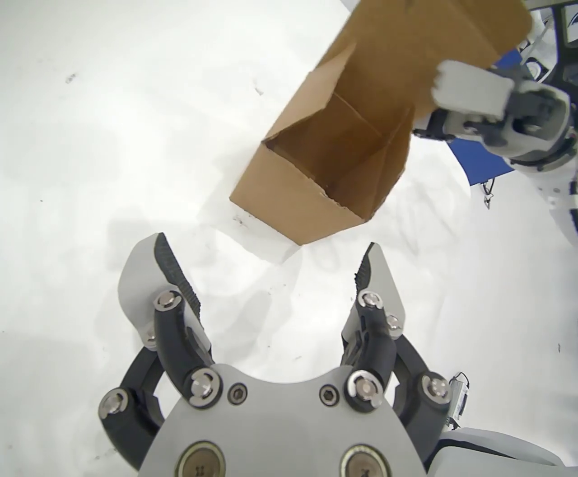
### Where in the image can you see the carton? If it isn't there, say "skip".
<343, 149>

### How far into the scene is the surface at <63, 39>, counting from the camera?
5.8in

